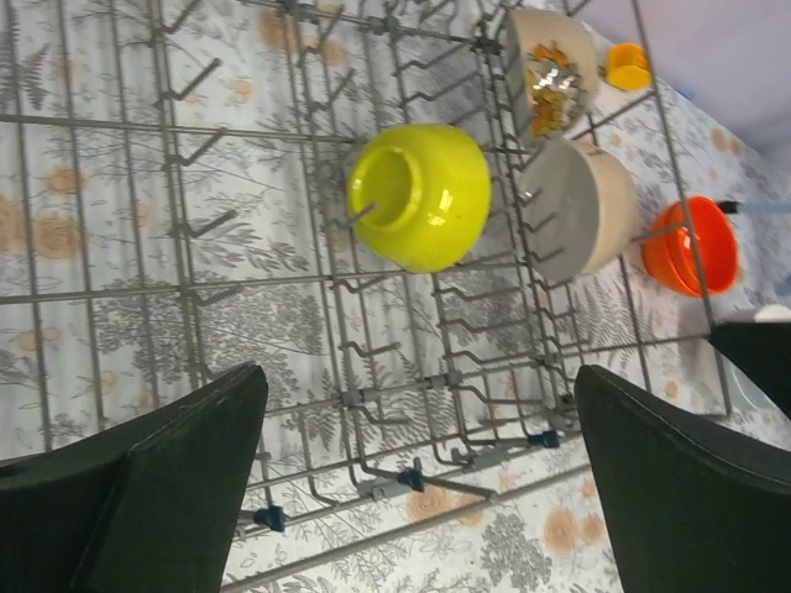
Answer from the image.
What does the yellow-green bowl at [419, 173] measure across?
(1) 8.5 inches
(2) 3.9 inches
2
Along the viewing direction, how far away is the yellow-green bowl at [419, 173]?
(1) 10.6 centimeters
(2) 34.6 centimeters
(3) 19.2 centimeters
2
